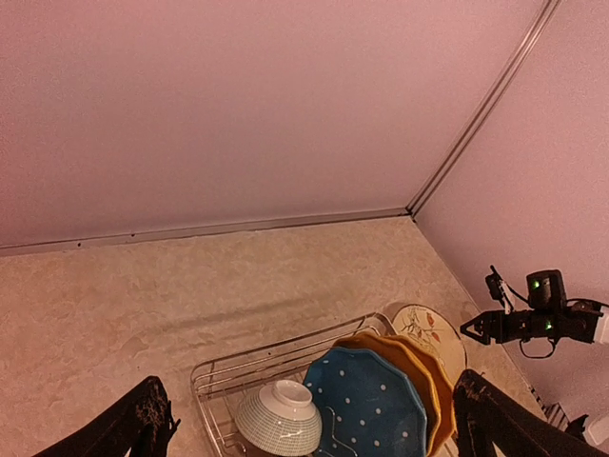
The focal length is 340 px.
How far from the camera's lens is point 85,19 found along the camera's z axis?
278 mm

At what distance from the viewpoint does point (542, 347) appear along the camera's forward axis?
676 millimetres

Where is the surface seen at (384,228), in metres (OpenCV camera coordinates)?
(0.207, -0.001, 0.861)

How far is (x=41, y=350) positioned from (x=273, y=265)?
43.3 cm

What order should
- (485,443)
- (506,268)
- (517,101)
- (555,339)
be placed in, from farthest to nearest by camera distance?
1. (506,268)
2. (517,101)
3. (555,339)
4. (485,443)

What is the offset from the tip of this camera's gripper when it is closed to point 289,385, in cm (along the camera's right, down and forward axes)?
(-2.0, 13.6, 28.0)

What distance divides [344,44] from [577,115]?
0.582 meters

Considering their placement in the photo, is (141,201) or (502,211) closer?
(141,201)

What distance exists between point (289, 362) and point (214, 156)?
0.357 metres

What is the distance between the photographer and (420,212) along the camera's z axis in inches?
39.60

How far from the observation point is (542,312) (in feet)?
1.634

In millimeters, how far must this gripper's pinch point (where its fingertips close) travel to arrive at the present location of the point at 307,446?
298

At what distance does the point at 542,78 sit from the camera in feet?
2.063

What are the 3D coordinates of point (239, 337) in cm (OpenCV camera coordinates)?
(-10.4, 16.9, 50.1)

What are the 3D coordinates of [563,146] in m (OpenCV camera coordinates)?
(0.614, -0.197, 0.617)

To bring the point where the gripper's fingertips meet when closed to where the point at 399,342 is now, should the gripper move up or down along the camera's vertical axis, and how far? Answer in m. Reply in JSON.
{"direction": "down", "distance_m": 0.078}

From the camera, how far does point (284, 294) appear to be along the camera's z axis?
595mm

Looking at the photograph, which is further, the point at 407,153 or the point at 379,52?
the point at 407,153

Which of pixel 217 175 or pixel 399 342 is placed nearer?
pixel 399 342

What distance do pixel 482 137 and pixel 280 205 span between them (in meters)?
0.576

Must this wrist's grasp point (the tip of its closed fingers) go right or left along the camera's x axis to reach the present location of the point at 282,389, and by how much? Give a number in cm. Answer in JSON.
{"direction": "left", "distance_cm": 2.8}

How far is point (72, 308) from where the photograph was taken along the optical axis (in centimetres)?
41.2

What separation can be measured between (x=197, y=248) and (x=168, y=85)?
0.971ft

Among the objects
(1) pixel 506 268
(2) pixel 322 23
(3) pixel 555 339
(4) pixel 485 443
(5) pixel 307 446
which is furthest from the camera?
(1) pixel 506 268

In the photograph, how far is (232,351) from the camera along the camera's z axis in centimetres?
47.9

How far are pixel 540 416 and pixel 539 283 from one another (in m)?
0.403

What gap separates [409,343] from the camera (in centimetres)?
38.2
